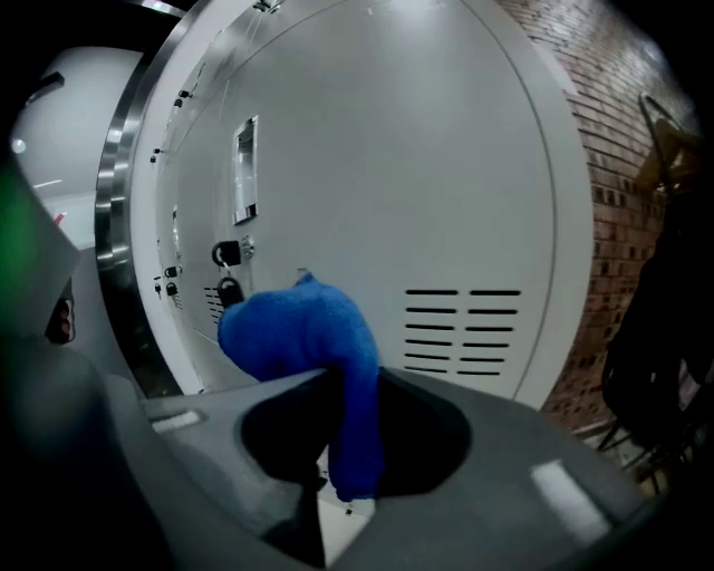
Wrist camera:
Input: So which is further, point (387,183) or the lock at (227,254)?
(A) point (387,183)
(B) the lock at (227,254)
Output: (B) the lock at (227,254)
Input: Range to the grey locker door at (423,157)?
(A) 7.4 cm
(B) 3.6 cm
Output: (A) 7.4 cm
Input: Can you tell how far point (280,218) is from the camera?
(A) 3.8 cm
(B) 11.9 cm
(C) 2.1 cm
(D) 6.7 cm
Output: (B) 11.9 cm
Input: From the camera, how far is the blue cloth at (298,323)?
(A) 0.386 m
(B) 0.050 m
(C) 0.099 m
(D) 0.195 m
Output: (C) 0.099 m
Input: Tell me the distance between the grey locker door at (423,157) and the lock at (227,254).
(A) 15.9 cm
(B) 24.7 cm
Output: (A) 15.9 cm
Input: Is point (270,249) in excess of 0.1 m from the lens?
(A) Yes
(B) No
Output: (A) Yes
